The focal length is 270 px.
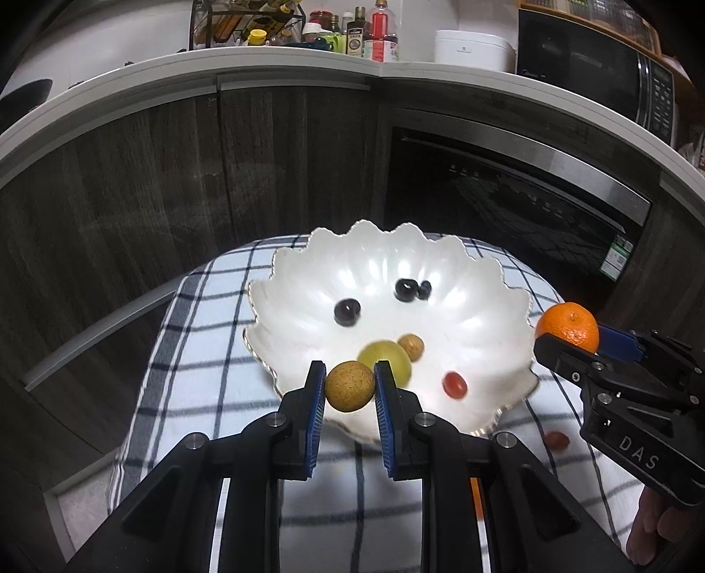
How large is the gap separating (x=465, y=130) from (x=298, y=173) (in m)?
0.359

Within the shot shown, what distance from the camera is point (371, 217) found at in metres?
0.750

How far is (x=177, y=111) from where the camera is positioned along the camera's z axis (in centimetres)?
27.3

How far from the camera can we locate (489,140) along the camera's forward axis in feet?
1.358

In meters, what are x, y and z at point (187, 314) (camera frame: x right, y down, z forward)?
(-0.201, 0.018, 0.293)

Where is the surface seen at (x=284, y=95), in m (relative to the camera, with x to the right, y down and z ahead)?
(-0.119, -0.373, 0.383)

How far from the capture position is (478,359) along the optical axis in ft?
0.842

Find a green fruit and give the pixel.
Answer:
[390,357]

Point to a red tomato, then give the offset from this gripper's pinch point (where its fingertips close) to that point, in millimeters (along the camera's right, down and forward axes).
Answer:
(454, 385), offset (95, 43, 92)

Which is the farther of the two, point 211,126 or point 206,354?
point 211,126

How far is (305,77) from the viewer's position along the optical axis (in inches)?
15.04

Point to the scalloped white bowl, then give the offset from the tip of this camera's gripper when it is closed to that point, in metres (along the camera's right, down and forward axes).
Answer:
(463, 260), offset (0.144, -0.084, 0.190)

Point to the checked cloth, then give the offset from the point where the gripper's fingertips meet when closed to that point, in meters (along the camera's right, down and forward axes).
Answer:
[193, 352], offset (-0.168, 0.023, 0.122)

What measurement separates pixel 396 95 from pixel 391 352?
1.971 feet

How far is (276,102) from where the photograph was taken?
0.380 m

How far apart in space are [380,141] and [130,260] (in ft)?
2.010

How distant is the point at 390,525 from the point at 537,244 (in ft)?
1.771

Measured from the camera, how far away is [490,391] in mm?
213

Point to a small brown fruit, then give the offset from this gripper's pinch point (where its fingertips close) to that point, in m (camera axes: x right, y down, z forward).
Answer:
(350, 387), offset (0.000, 0.001, -0.024)

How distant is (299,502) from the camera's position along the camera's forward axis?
0.520ft

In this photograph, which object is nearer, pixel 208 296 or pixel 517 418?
pixel 517 418

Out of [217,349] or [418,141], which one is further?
[418,141]
